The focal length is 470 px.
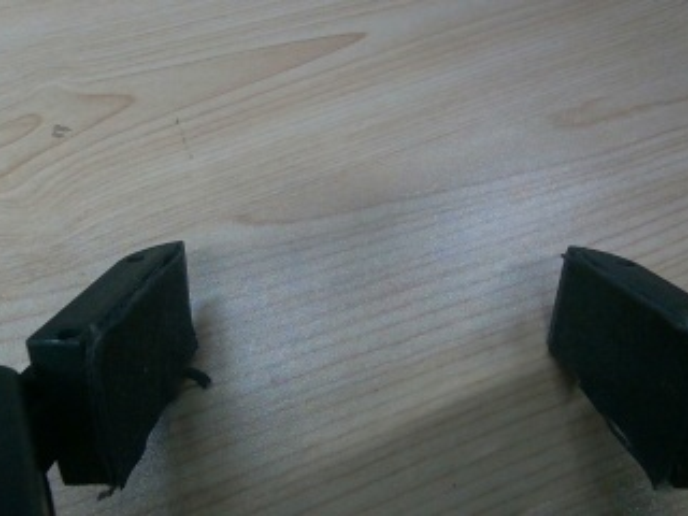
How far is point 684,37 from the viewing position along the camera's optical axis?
0.398 ft

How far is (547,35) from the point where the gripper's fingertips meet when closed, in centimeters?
7.9

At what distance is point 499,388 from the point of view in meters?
0.075

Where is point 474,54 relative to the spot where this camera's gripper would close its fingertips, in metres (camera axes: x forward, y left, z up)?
(0.001, -0.026, 0.057)

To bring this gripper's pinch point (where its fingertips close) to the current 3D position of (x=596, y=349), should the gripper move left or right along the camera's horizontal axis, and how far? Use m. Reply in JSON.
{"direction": "right", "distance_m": 0.041}

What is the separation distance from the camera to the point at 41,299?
77 mm

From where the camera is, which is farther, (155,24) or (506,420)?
(155,24)

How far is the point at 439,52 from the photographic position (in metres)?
0.115

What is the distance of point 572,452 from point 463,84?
80 mm

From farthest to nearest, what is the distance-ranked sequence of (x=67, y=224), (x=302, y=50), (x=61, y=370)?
(x=302, y=50), (x=67, y=224), (x=61, y=370)

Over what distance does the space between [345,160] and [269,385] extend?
0.157ft

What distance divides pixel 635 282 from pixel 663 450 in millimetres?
27

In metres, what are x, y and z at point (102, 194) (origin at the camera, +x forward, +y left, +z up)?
(0.088, 0.047, 0.012)

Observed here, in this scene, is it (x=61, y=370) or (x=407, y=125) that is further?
(x=407, y=125)

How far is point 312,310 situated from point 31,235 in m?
0.053

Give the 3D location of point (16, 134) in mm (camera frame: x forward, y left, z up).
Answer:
(94, 68, 26)

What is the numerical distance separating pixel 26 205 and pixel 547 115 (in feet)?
0.359

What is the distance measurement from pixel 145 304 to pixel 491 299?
0.197 feet

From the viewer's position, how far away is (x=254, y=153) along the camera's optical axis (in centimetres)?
9.6

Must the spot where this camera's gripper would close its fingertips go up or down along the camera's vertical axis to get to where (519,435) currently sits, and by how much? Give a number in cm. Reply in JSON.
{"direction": "down", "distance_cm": 2.0}

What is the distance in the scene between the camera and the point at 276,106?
0.103 metres

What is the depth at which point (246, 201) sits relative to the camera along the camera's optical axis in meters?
0.089

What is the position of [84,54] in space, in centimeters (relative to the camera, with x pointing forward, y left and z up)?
(10.8, 6.1, 4.8)

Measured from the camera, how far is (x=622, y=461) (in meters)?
0.073

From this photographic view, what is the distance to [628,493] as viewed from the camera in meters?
0.071

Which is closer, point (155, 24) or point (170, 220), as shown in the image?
point (170, 220)

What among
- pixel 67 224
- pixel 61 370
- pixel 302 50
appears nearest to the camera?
pixel 61 370
